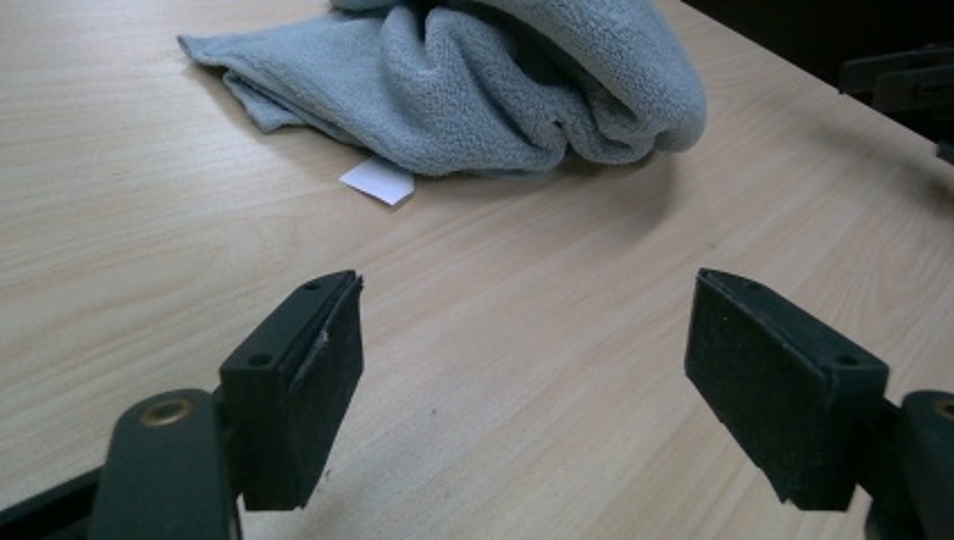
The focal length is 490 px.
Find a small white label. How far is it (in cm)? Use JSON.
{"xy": [379, 181], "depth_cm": 21.8}
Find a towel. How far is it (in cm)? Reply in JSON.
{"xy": [473, 79], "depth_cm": 21.8}
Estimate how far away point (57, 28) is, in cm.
23.2
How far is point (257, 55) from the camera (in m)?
0.227
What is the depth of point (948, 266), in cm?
30.5
